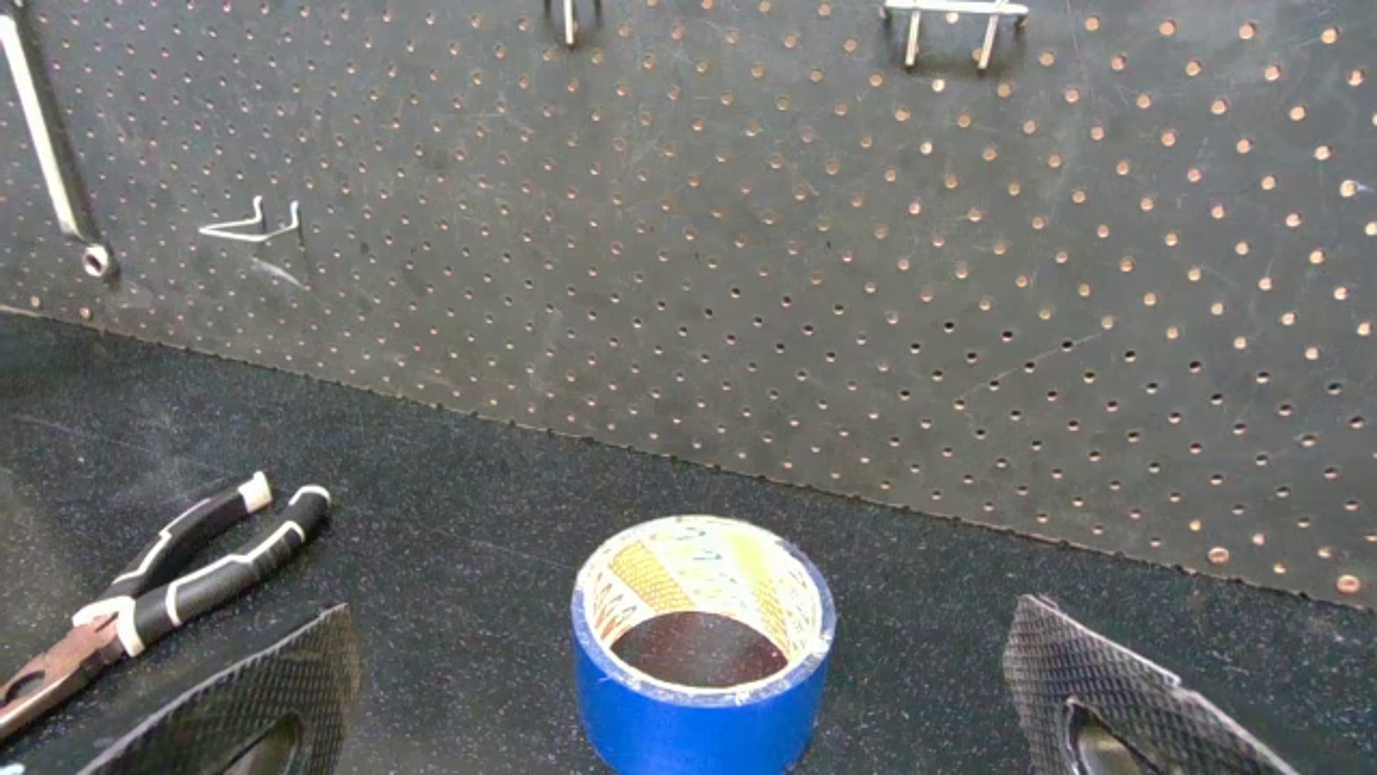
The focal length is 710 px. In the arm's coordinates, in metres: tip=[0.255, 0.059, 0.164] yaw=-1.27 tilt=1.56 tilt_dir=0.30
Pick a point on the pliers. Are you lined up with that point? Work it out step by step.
Pliers: pixel (151, 601)
Going straight down, the gripper lands: below the image
Offset right in the image ≈ -0.210 m
Offset up in the image ≈ 0.130 m
Image right, in the arm's axes = (cos(yaw), sin(yaw)) = (cos(-1.27), sin(-1.27)) = (0.296, -0.955)
Image up, in the arm's axes = (-sin(yaw), cos(yaw)) = (0.955, 0.296)
Move = offset right * image right + offset up * image up = -0.210 * (0.296, -0.955) + 0.130 * (0.955, 0.296) = (0.062, 0.239) m
Goal = tip + move = (0.255, 0.059) + (0.062, 0.239) = (0.317, 0.298) m
Length of the move = sqrt(0.062^2 + 0.239^2) = 0.247 m
Lined up (within 0.02 m)? 0.247 >= 0.02, so no
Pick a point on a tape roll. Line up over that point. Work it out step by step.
Tape roll: pixel (680, 567)
Going straight down, the gripper lands: below the image
Offset right in the image ≈ 0.003 m
Offset up in the image ≈ 0.147 m
Image right, in the arm's axes = (cos(yaw), sin(yaw)) = (cos(-1.27), sin(-1.27)) = (0.296, -0.955)
Image up, in the arm's axes = (-sin(yaw), cos(yaw)) = (0.955, 0.296)
Move = offset right * image right + offset up * image up = 0.003 * (0.296, -0.955) + 0.147 * (0.955, 0.296) = (0.141, 0.041) m
Goal = tip + move = (0.255, 0.059) + (0.141, 0.041) = (0.396, 0.100) m
Length of the move = sqrt(0.141^2 + 0.041^2) = 0.147 m
Lined up already (within 0.02 m)? 0.147 >= 0.02, so no
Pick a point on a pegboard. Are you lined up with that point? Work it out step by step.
Pegboard: pixel (949, 289)
Going straight down, the gripper lands: below the image
Offset right in the image ≈ 0.120 m
Offset up in the image ≈ 0.235 m
Image right, in the arm's axes = (cos(yaw), sin(yaw)) = (cos(-1.27), sin(-1.27)) = (0.296, -0.955)
Image up, in the arm's axes = (-sin(yaw), cos(yaw)) = (0.955, 0.296)
Move = offset right * image right + offset up * image up = 0.120 * (0.296, -0.955) + 0.235 * (0.955, 0.296) = (0.260, -0.045) m
Goal = tip + move = (0.255, 0.059) + (0.260, -0.045) = (0.515, 0.014) m
Length of the move = sqrt(0.260^2 + (-0.045)^2) = 0.264 m
Lined up (within 0.02 m)? 0.264 >= 0.02, so no
